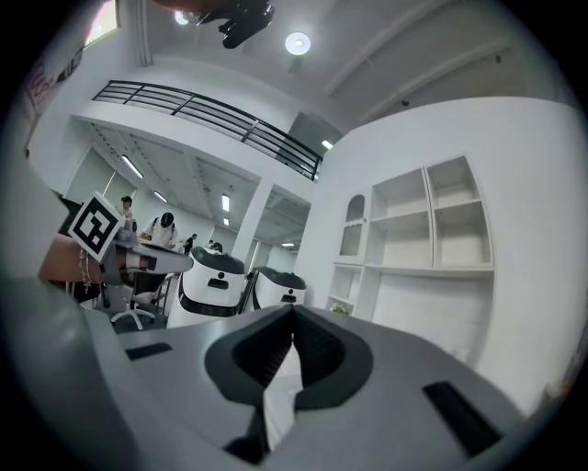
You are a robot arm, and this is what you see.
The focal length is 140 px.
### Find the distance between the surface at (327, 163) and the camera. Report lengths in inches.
Roughly 99.3 inches from the viewpoint.

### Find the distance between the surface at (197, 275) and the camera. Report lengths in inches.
Roughly 35.7 inches from the viewpoint.

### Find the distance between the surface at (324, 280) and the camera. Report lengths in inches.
Roughly 57.5 inches from the viewpoint.

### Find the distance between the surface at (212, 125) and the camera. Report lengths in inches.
Roughly 73.4 inches from the viewpoint.

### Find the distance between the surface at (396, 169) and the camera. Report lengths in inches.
Roughly 42.6 inches from the viewpoint.

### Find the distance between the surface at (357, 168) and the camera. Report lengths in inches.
Roughly 63.8 inches from the viewpoint.

